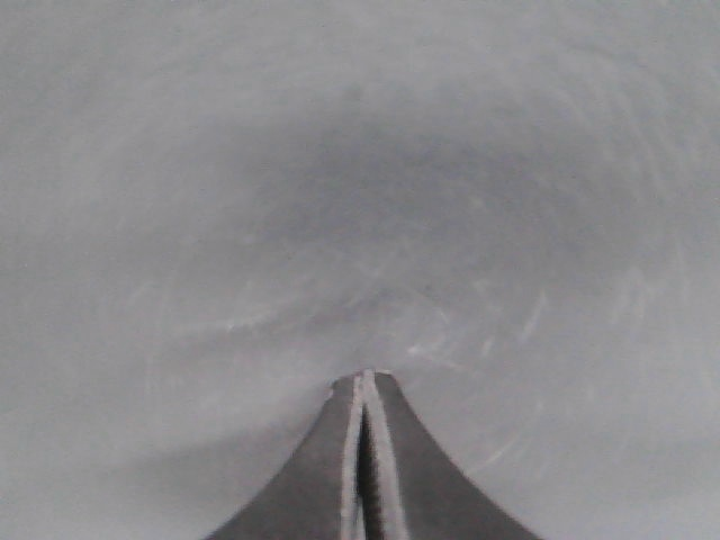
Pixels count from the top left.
Euclidean the surface at (278, 285)–the surface at (630, 314) ... 3.4 inches
nearer the camera, the surface at (320, 503) or the surface at (325, 205) ... the surface at (320, 503)
viewer distance to the surface at (630, 314) ... 5.3 inches
the surface at (228, 163) camera distance ... 5.1 inches
est. distance the surface at (325, 205) to the surface at (228, 163) ... 1.0 inches
spatial distance the surface at (111, 107) to the surface at (320, 503) ... 3.8 inches
the surface at (486, 307) depth estimate ... 5.4 inches
